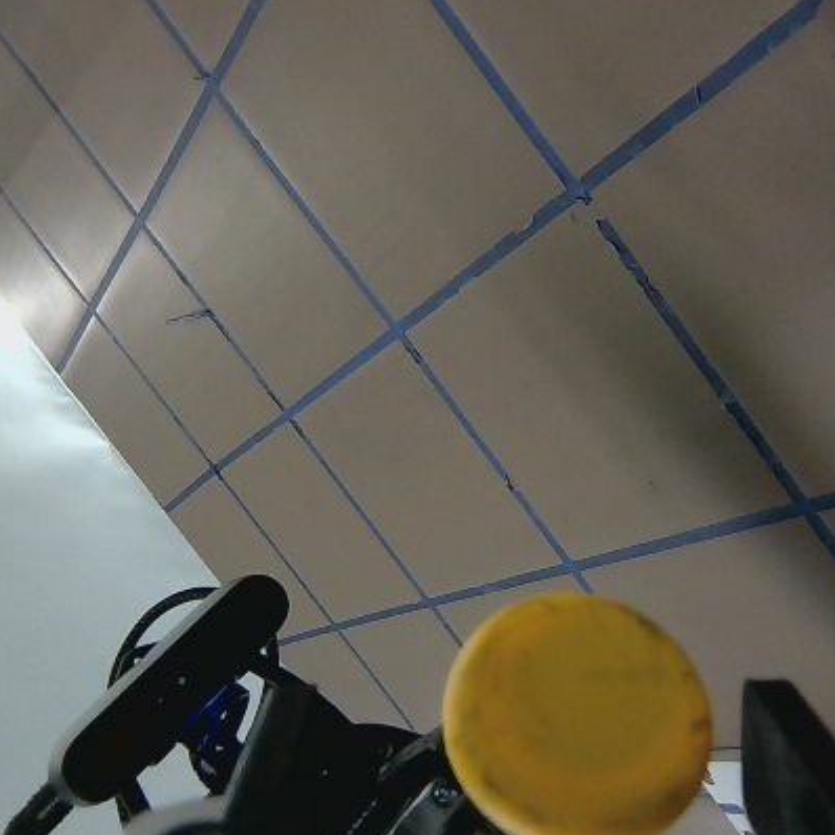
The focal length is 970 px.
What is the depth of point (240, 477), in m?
1.126
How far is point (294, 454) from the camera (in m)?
1.004
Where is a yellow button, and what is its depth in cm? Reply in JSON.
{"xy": [573, 708], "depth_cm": 14.2}
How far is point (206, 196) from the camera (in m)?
0.849
